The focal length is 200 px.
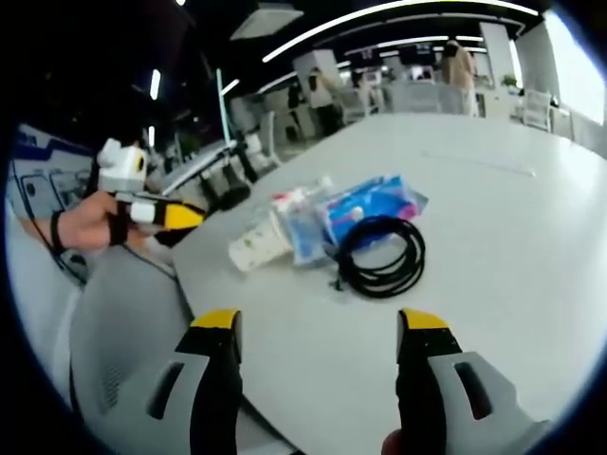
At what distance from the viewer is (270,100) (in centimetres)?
349.2

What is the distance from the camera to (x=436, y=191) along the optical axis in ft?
0.983

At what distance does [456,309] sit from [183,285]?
420 millimetres

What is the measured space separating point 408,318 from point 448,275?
133 millimetres

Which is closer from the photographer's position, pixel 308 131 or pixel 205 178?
pixel 205 178

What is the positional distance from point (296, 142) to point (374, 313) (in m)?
3.900

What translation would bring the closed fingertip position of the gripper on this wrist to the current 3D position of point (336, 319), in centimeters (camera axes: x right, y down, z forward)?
(1.4, 4.6, 6.3)

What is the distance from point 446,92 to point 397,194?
0.970m

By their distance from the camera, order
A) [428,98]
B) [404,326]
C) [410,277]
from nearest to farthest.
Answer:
[404,326] → [410,277] → [428,98]

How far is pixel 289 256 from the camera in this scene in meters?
0.293

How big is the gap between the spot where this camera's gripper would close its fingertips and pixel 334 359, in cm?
7.9

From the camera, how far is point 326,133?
10.759 feet

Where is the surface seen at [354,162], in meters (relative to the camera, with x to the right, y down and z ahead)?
(0.109, -0.156, 0.499)

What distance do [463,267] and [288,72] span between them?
4.214 m

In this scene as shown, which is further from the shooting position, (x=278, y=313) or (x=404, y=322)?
(x=278, y=313)

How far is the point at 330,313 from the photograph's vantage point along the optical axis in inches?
7.86

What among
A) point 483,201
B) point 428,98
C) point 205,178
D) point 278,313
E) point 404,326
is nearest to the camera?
point 404,326

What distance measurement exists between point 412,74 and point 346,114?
133.7 cm

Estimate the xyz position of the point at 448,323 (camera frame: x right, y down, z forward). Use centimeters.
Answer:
(12.9, 9.6, 14.1)

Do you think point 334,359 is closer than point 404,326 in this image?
No

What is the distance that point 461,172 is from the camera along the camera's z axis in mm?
320

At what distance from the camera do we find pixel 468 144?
1.342 feet

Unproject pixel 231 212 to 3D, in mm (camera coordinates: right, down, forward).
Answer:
(-207, -25, 491)

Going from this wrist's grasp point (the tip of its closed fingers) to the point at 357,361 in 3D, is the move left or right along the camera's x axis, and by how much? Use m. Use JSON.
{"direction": "right", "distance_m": 0.029}

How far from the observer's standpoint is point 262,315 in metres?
0.222

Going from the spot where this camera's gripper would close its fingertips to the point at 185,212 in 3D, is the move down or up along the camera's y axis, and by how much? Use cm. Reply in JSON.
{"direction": "up", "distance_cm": 6.7}

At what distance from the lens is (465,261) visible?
184 mm
